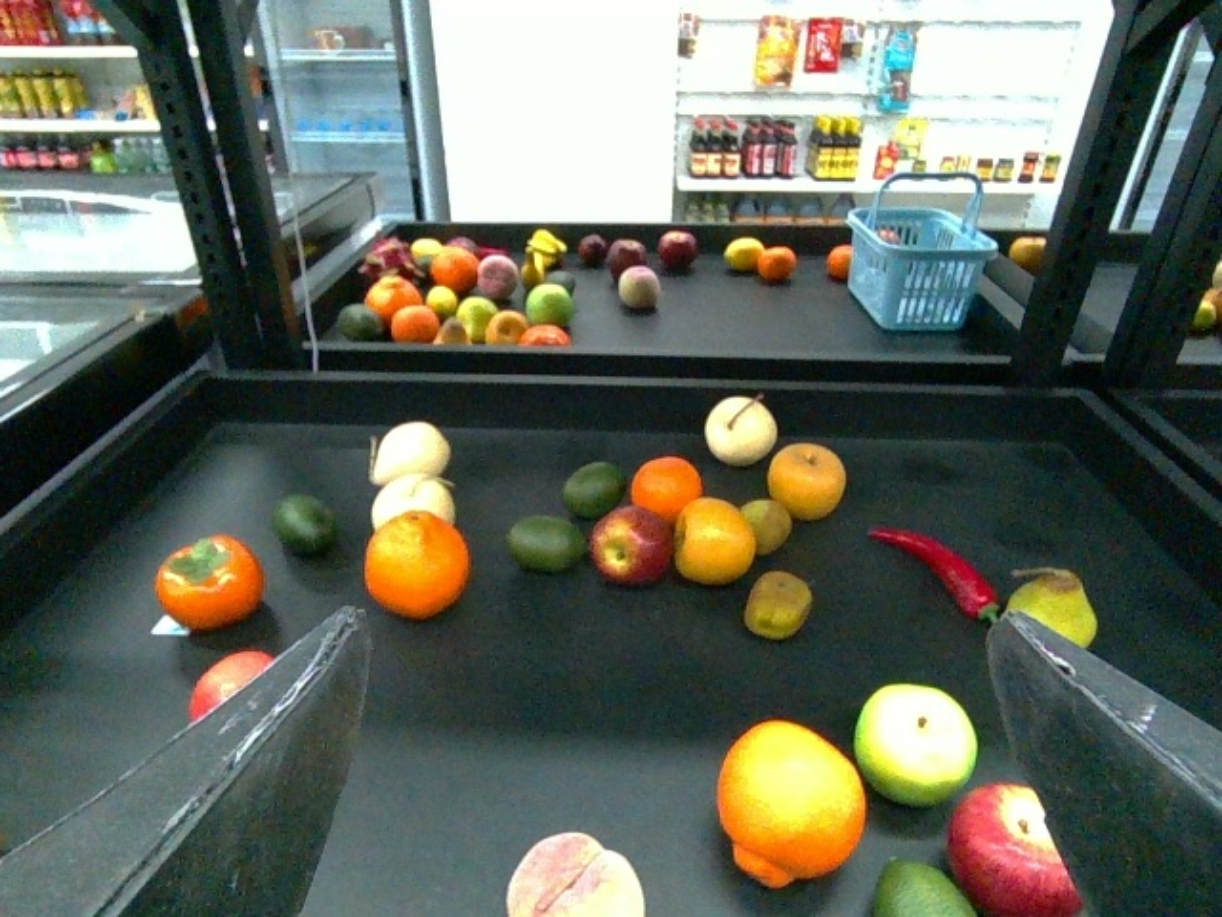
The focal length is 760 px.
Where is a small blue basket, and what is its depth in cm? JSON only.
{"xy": [919, 256], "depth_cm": 129.9}
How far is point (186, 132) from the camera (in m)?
0.863
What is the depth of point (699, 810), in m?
0.550
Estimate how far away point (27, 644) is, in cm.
68.4
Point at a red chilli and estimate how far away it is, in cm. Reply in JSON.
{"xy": [978, 600], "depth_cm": 71.4}
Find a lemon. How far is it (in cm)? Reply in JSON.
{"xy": [745, 253], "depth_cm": 165.2}
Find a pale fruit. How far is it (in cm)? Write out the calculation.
Pixel: (739, 428)
Edges: (712, 453), (767, 408)
Size in the image = √((767 − 712)² + (453 − 408)²) = 71 px
Actual size ≈ 8.7 cm
Distance = focal length × actual size ÷ size in the image = 760 × 8.7 ÷ 71 = 93.1 cm
